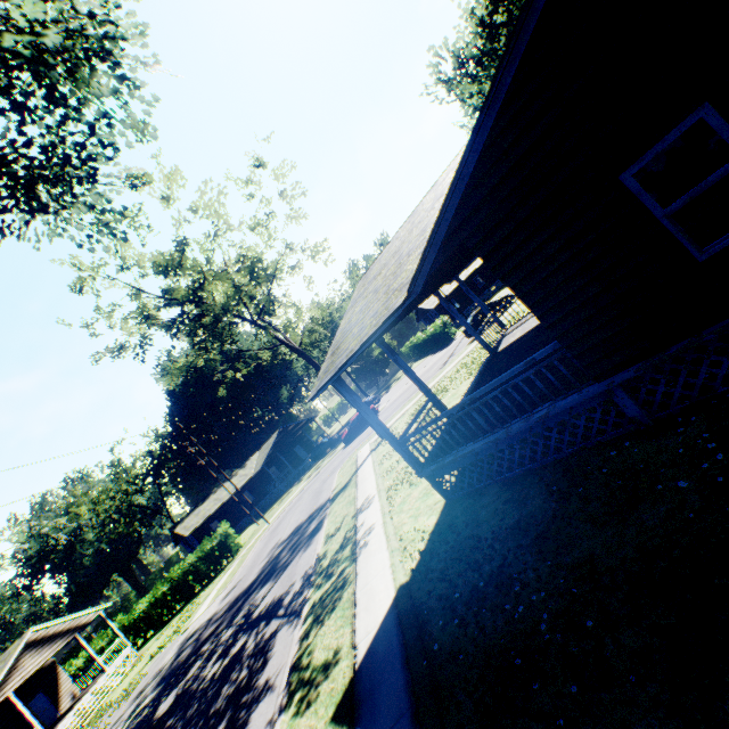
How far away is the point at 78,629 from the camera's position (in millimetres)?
26359

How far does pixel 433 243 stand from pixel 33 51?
863 inches

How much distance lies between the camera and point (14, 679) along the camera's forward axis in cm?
2166

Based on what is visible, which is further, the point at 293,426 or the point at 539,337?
the point at 293,426

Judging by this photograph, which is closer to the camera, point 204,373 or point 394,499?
point 394,499

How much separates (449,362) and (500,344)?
13.9 meters

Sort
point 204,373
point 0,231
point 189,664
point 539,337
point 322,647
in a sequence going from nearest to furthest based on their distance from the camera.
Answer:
point 322,647
point 539,337
point 0,231
point 189,664
point 204,373

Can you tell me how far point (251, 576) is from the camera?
2048cm

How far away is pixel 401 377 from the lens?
5544cm

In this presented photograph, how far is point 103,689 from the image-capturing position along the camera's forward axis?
23953 millimetres

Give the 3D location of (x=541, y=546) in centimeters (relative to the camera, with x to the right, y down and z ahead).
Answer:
(284, 291, 584)

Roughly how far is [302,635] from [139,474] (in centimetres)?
5951

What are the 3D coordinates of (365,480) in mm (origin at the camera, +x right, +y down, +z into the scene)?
(29, 5813, 18328)

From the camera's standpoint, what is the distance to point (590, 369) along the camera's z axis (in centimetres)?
628

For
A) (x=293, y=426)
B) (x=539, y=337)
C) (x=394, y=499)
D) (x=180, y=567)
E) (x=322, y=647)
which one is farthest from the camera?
(x=293, y=426)

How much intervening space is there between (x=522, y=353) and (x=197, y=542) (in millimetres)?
46505

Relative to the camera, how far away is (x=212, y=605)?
22078 millimetres

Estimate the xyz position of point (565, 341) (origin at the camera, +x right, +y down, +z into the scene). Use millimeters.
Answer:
(3462, -402, 6277)

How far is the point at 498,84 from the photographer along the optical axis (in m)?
4.76

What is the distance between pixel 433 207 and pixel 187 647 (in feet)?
74.7

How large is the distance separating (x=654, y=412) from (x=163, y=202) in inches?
850

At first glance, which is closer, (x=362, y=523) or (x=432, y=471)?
(x=432, y=471)

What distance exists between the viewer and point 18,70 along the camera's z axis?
1516cm
